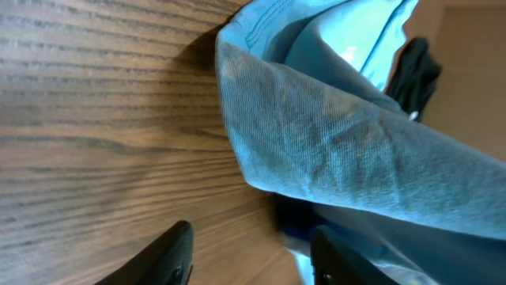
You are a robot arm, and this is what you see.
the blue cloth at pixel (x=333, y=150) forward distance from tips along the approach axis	2.0 centimeters
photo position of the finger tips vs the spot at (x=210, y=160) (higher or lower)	lower
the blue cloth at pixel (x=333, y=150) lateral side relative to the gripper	right
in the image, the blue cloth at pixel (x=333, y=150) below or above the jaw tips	above
